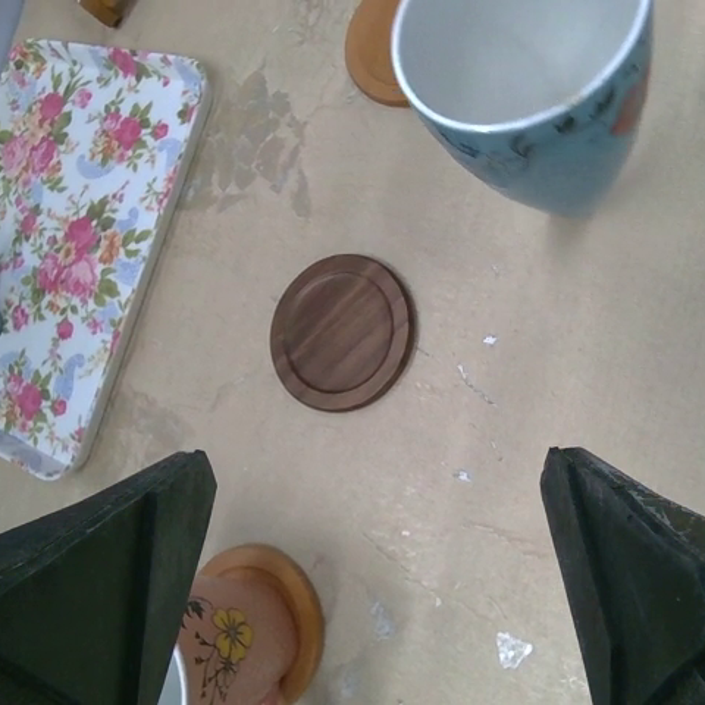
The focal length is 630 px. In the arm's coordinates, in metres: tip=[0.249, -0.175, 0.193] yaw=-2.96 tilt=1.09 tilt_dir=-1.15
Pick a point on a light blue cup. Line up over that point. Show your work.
Light blue cup: at (522, 72)
Spot straight below the gripper: (542, 479)
Offset right in the image ~ 0.015 m, after correcting for the viewing angle (in raw pixels, the point is left of the landing spot)
Offset up in the image ~ 0.165 m
Image right, in the arm's axes = (cos(yaw), sin(yaw)) = (cos(-2.96), sin(-2.96)) = (-0.984, -0.181)
Image up, in the arm's axes = (-sin(yaw), cos(yaw)) = (0.181, -0.984)
Move = offset right * image right + offset up * image up = 0.015 * (-0.984, -0.181) + 0.165 * (0.181, -0.984) = (0.015, -0.165) m
Goal = tip + move = (0.249, -0.175) + (0.015, -0.165) = (0.264, -0.340) m
Distance to move = sqrt(0.015**2 + (-0.165)**2) = 0.166 m
Lined up before moving (within 0.02 m)? 0.166 >= 0.02, so no
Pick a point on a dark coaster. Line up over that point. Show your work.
Dark coaster: at (341, 329)
Spot straight below the gripper: (542, 479)
Offset right in the image ~ -0.108 m
Offset up in the image ~ 0.083 m
Image right, in the arm's axes = (cos(yaw), sin(yaw)) = (cos(-2.96), sin(-2.96)) = (-0.984, -0.181)
Image up, in the arm's axes = (-sin(yaw), cos(yaw)) = (0.181, -0.984)
Move = offset right * image right + offset up * image up = -0.108 * (-0.984, -0.181) + 0.083 * (0.181, -0.984) = (0.121, -0.062) m
Goal = tip + move = (0.249, -0.175) + (0.121, -0.062) = (0.370, -0.237) m
Distance to move = sqrt(0.121**2 + (-0.062)**2) = 0.136 m
Lined up before moving (within 0.02 m)? 0.136 >= 0.02, so no
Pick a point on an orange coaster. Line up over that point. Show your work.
Orange coaster: at (366, 44)
Spot straight below the gripper: (542, 479)
Offset right in the image ~ -0.093 m
Offset up in the image ~ 0.257 m
Image right, in the arm's axes = (cos(yaw), sin(yaw)) = (cos(-2.96), sin(-2.96)) = (-0.984, -0.181)
Image up, in the arm's axes = (-sin(yaw), cos(yaw)) = (0.181, -0.984)
Move = offset right * image right + offset up * image up = -0.093 * (-0.984, -0.181) + 0.257 * (0.181, -0.984) = (0.138, -0.236) m
Goal = tip + move = (0.249, -0.175) + (0.138, -0.236) = (0.387, -0.411) m
Distance to move = sqrt(0.138**2 + (-0.236)**2) = 0.273 m
Lined up before moving (within 0.02 m)? 0.273 >= 0.02, so no
